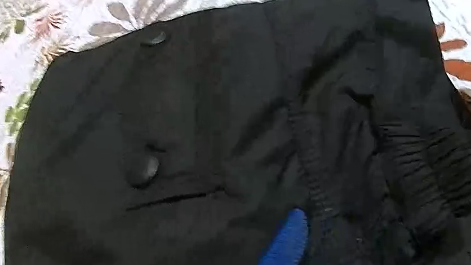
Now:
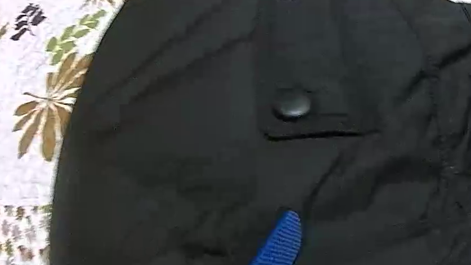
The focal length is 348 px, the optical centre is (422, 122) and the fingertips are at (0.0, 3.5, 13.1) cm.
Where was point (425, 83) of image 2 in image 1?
[281, 113]
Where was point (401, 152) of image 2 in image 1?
[259, 205]
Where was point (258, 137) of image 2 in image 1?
[123, 207]
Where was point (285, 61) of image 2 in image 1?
[142, 118]
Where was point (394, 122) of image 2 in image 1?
[243, 172]
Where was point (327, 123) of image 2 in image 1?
[174, 185]
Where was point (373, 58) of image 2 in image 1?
[225, 95]
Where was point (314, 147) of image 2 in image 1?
[170, 213]
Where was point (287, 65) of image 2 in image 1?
[144, 122]
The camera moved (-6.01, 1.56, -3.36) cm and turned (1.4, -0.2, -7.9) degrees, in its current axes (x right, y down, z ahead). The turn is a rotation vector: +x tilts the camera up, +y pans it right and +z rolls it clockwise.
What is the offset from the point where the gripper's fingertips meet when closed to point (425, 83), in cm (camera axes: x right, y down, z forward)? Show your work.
Match in image 1: (281, 113)
Lens distortion: small
Without the rotation = (281, 113) rotated by (-1.4, 0.2, 7.9) degrees = (285, 102)
Disparity in x = 285 - 425 = -140 px
Pixels from centre = 285 - 422 = -137 px
Depth = (focal length · move right - pixels from centre · move ahead) / disparity = (348 · (-6.01) - (-137) · (-3.36)) / (-140) = (-2091.48 - 460.32) / (-140) = -2551.8 / (-140) = 18.2 cm
Right of the camera = (x - centre x) · depth / focal length = (425 - 422) · 18.2 / 348 = 0.2 cm
Down from the camera = (y - centre y) · depth / focal length = (83 - 122) · 18.2 / 348 = -2.0 cm
From the fingertips = (right, down, depth) - fingertips = (0.2, -2.0, 18.2) - (0.0, 3.5, 13.1) = (0.2, -5.5, 5.1) cm
Between the fingers? no
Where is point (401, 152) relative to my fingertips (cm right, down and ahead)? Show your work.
Match in image 1: (259, 205)
Lens distortion: too large to triangulate
Depth by eye ≈ 15.8 cm
Right of the camera = (x - centre x) · depth / focal length = (401 - 422) · 15.8 / 348 = -1.0 cm
Down from the camera = (y - centre y) · depth / focal length = (152 - 122) · 15.8 / 348 = 1.4 cm
From the fingertips = (right, down, depth) - fingertips = (-1.0, 1.4, 15.8) - (0.0, 3.5, 13.1) = (-1.0, -2.1, 2.7) cm
Between the fingers? no
